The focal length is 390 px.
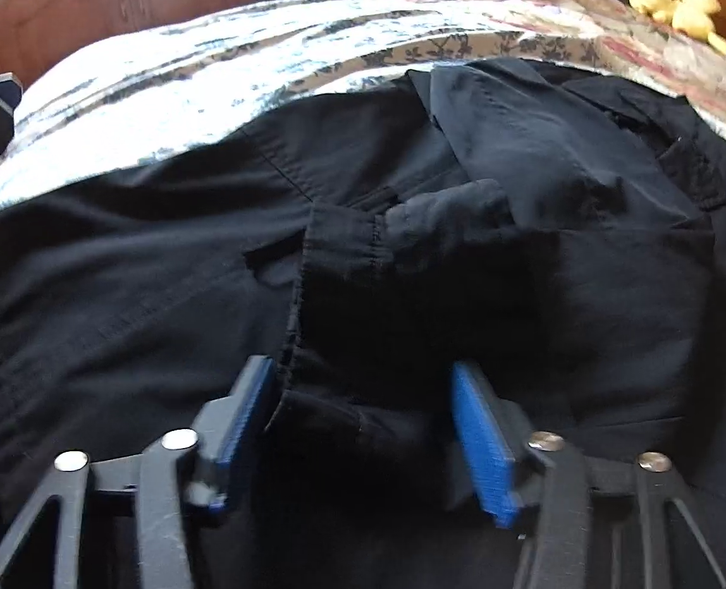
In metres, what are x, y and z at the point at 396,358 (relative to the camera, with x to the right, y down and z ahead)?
(0.010, 0.019, 0.114)

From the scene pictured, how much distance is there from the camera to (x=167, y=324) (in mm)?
126

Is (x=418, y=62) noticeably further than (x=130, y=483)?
Yes

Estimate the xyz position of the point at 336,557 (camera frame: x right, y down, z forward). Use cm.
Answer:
(-0.7, 7.3, 8.9)

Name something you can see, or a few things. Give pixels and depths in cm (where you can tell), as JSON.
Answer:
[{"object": "coat", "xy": [183, 258], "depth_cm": 14.5}, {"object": "sleeve cuff", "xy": [347, 251], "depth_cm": 11.2}, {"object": "bed", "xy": [246, 36]}, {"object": "soft toy", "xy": [676, 5]}]

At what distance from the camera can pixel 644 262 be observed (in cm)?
13.4

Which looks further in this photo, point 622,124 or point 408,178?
point 622,124

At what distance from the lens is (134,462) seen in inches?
2.65

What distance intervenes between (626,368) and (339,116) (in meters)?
0.205

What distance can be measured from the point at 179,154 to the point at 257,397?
145 mm

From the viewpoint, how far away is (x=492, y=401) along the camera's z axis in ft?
0.290

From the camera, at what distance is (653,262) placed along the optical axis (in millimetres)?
134

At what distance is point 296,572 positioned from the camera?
0.279 feet

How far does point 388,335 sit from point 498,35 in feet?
1.703

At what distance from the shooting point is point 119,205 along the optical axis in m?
0.156

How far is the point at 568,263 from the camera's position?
5.03 inches

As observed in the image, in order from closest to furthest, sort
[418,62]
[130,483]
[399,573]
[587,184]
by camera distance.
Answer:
[130,483] → [399,573] → [587,184] → [418,62]

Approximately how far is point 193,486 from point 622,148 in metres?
0.317
